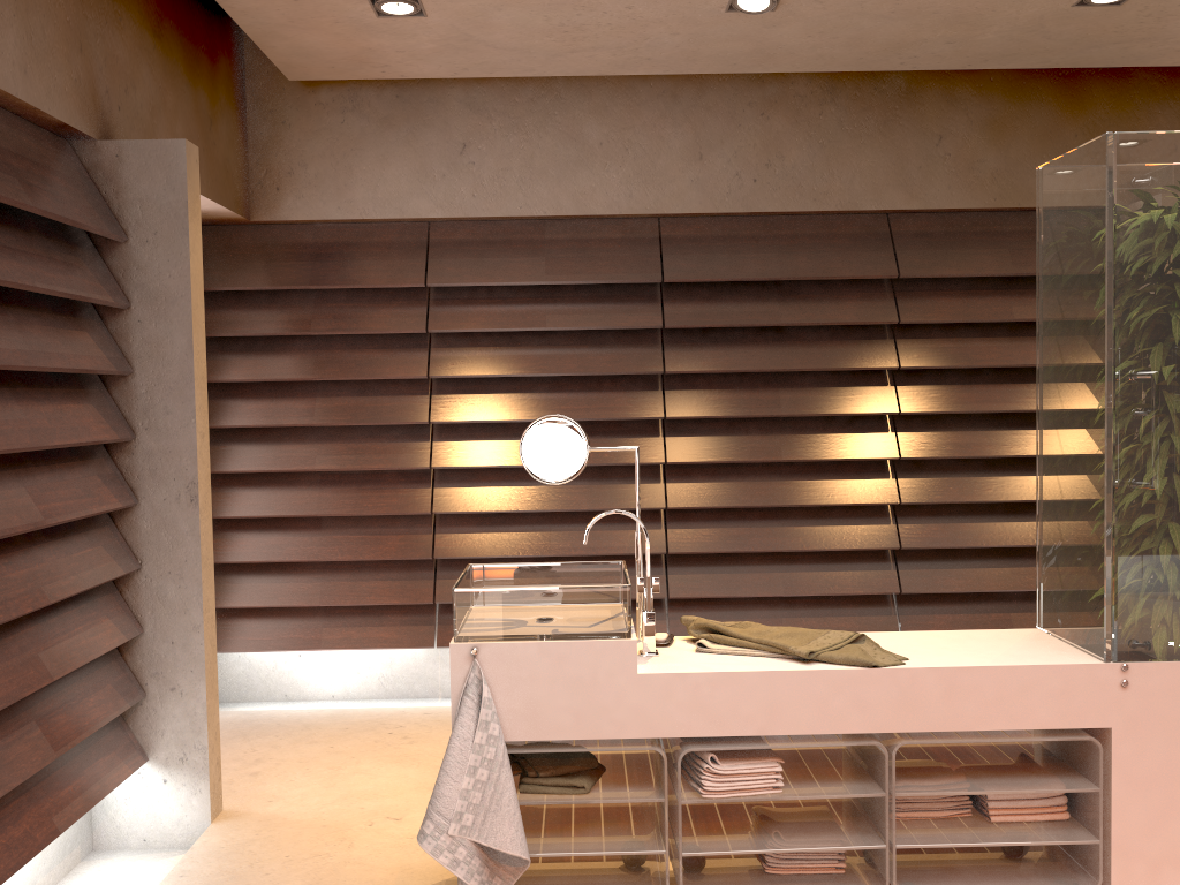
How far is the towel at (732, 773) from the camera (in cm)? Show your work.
Endpoints: (684, 775), (783, 772)
Physical span ≈ 23.8 cm
Apparent span = sqrt((783 - 684)^2 + (775 - 772)^2) = 99 px
Focal length ≈ 1020 px
Distance = focal length * physical span / apparent span = 1020 * 23.8 / 99 = 245.2 cm
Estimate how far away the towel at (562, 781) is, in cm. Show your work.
Endpoints: (518, 787), (600, 777)
Physical span ≈ 20.0 cm
Apparent span = sqrt((600 - 518)^2 + (787 - 777)^2) = 83 px
Distance = focal length * physical span / apparent span = 1020 * 20.0 / 83 = 245.8 cm
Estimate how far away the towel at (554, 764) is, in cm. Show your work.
Endpoints: (512, 765), (599, 762)
Physical span ≈ 21.4 cm
Apparent span = sqrt((599 - 512)^2 + (765 - 762)^2) = 87 px
Distance = focal length * physical span / apparent span = 1020 * 21.4 / 87 = 250.9 cm
